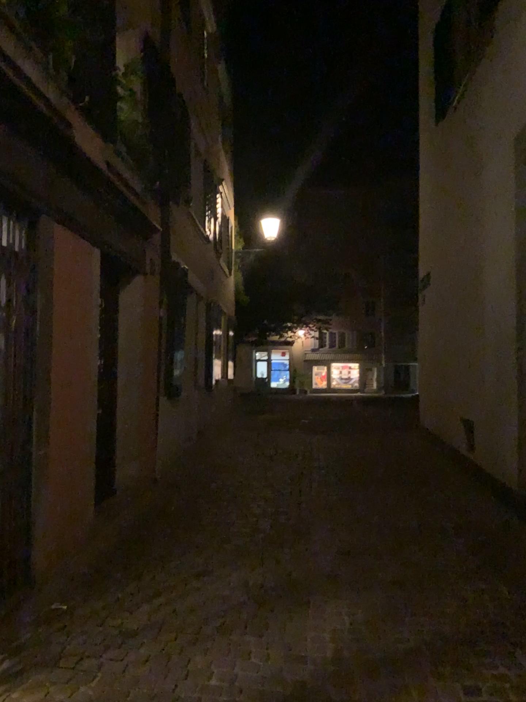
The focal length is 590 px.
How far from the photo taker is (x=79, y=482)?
3.88 meters

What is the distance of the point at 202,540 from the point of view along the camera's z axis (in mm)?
4152

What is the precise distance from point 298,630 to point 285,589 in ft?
1.55

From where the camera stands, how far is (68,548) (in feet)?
12.1

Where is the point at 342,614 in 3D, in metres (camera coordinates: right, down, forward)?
(0.42, 1.41, 3.05)

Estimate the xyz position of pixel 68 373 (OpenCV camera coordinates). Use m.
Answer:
(-1.22, 0.19, 3.69)

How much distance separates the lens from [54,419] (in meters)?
3.56

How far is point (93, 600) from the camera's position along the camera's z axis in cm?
314

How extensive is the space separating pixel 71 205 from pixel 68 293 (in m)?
0.56

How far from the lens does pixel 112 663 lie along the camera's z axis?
8.41 feet

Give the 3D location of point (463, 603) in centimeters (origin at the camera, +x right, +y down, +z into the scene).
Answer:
(108, 140, 315)

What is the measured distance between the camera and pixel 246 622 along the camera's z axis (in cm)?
296

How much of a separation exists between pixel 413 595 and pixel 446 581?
301mm

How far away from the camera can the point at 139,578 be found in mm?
3459

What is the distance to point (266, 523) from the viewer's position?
457cm
